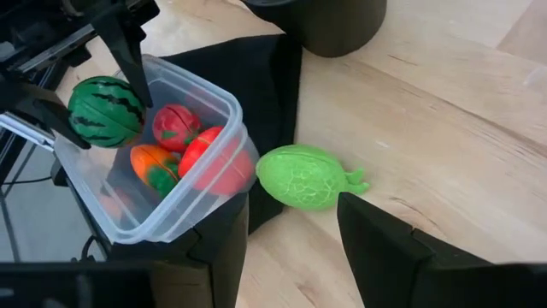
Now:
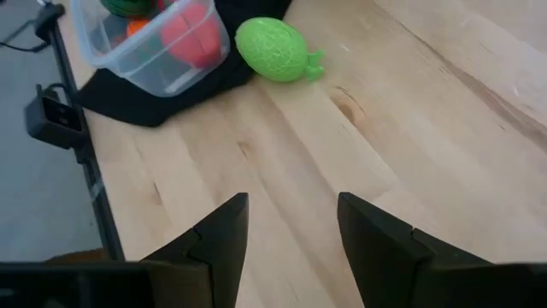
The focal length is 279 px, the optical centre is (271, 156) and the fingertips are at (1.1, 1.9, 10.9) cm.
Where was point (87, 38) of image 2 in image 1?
[117, 227]
